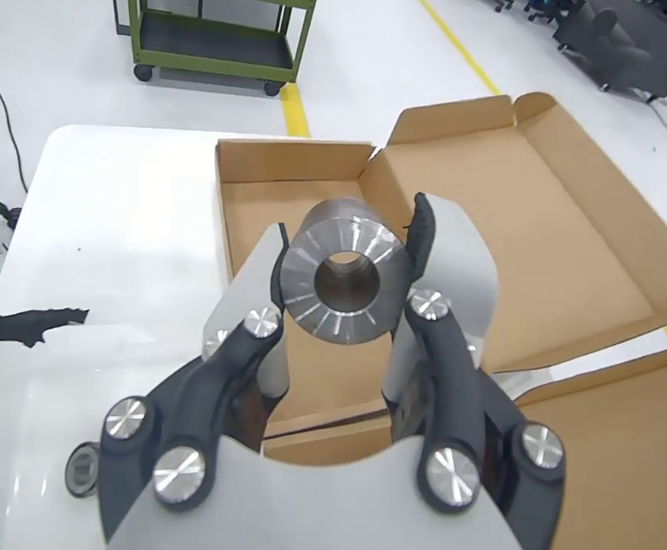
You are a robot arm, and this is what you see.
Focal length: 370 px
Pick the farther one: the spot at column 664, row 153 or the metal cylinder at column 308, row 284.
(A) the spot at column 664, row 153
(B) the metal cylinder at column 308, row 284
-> A
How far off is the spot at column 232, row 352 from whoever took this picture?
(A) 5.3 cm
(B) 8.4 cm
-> B
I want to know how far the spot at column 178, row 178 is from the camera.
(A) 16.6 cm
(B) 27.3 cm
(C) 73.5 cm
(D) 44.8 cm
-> D
